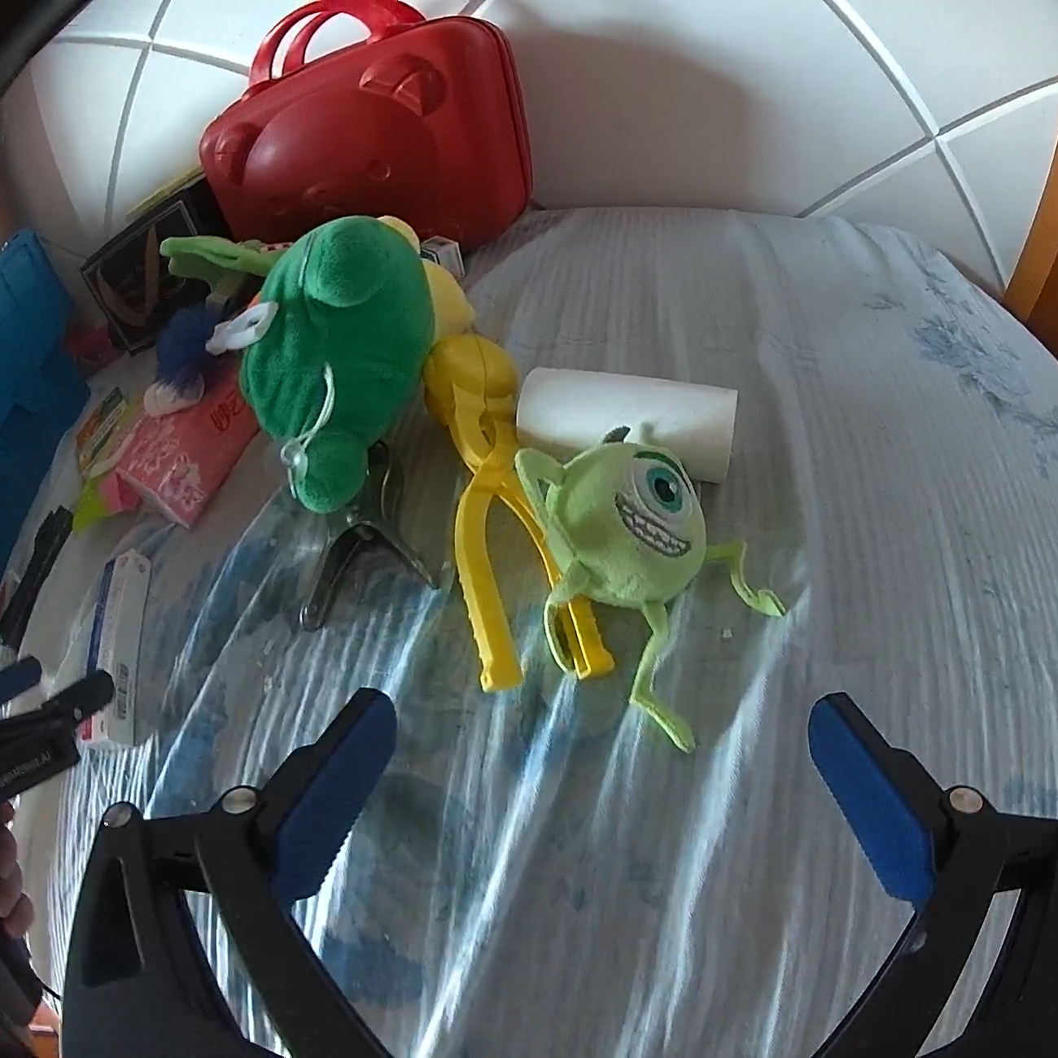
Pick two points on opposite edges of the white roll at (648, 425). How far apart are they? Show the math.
Physical size ~ 10.0 cm
Edge pixels: (517, 407), (733, 437)
Size in the image = sqrt((733 - 517)**2 + (437 - 407)**2) = 218 px
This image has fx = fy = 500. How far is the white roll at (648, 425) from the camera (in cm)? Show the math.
Depth = focal length * physical size / size in the image = 500 * 10.0 / 218 = 22.9 cm
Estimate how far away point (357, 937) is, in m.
0.14
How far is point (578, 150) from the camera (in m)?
0.40
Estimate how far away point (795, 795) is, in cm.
16.8
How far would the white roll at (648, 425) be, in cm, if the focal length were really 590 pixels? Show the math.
Depth = focal length * physical size / size in the image = 590 * 10.0 / 218 = 27.1 cm
